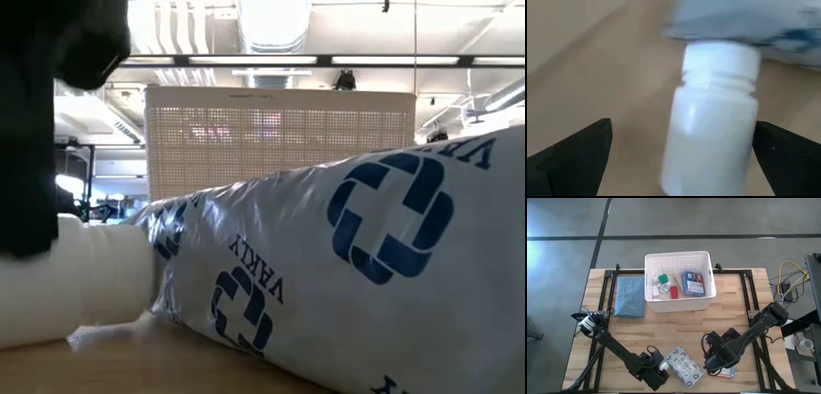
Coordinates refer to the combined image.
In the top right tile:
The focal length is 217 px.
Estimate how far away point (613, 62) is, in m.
0.12
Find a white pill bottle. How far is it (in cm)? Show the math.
Pixel: (710, 128)
Opposite edges: (670, 118), (753, 132)
Size in the image = √((753 − 670)² + (132 − 118)²) = 84 px
Real size ≈ 3.8 cm
Depth = focal length × real size / size in the image = 217 × 3.8 / 84 = 9.8 cm
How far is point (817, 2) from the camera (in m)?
0.09
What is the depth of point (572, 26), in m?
0.11
